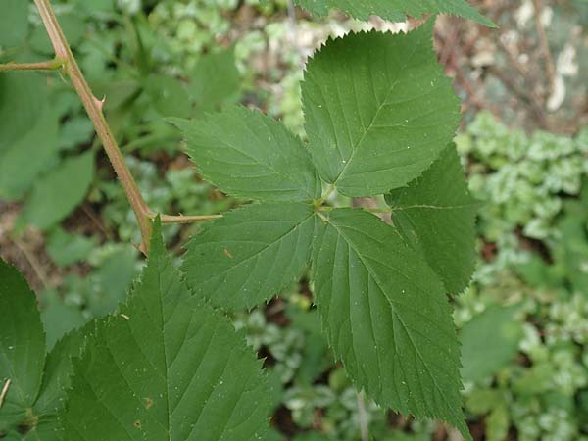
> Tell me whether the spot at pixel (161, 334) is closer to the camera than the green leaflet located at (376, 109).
yes
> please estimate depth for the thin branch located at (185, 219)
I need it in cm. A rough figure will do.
36 cm
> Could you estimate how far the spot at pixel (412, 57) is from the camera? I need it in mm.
376 mm
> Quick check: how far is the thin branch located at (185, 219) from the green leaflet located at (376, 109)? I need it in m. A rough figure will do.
0.09 m
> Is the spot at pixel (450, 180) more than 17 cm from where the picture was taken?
yes
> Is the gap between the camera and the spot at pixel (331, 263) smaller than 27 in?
yes
